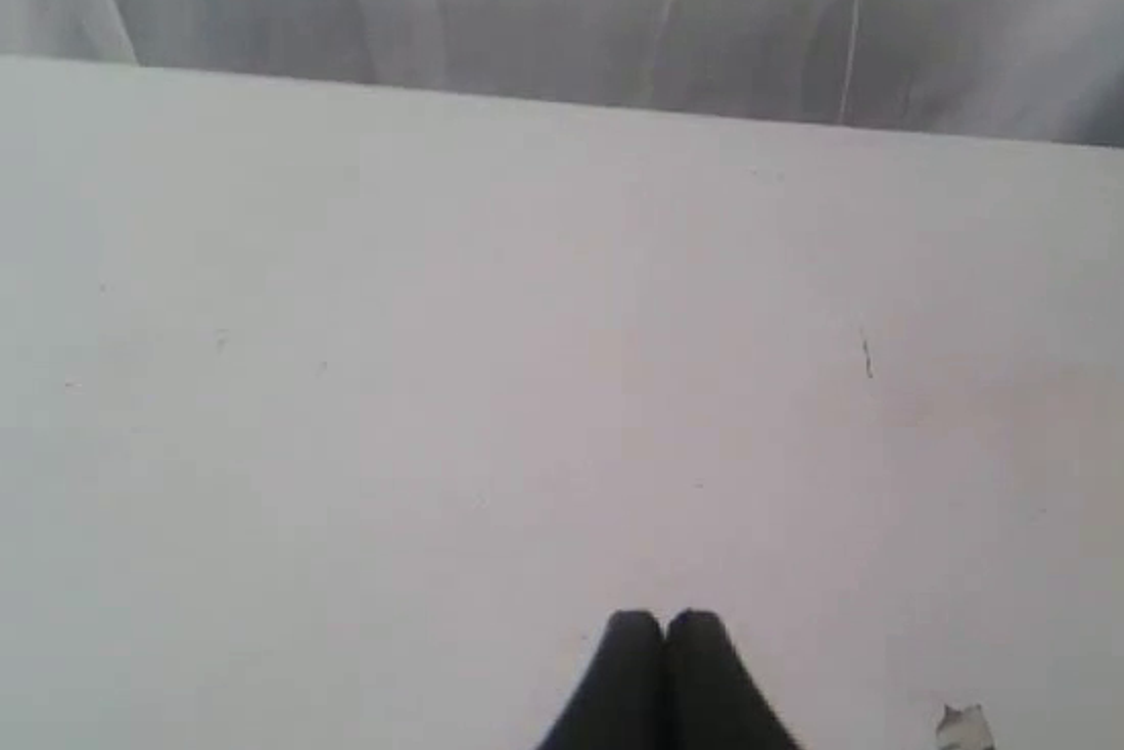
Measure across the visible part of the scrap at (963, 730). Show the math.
True span ≈ 2.0 cm
Endpoints: (934, 730), (990, 730)
Span in the image = 990 − 934 = 56 px
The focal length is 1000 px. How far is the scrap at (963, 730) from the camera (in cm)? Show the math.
Distance from the camera = focal length × true span ÷ span in the image = 1000 × 2.0 ÷ 56 = 35.7 cm
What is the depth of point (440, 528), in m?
0.42
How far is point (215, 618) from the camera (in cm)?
38.0
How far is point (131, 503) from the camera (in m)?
0.42
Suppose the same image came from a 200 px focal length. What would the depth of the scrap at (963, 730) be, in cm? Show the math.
Distance from the camera = focal length × true span ÷ span in the image = 200 × 2.0 ÷ 56 = 7.1 cm
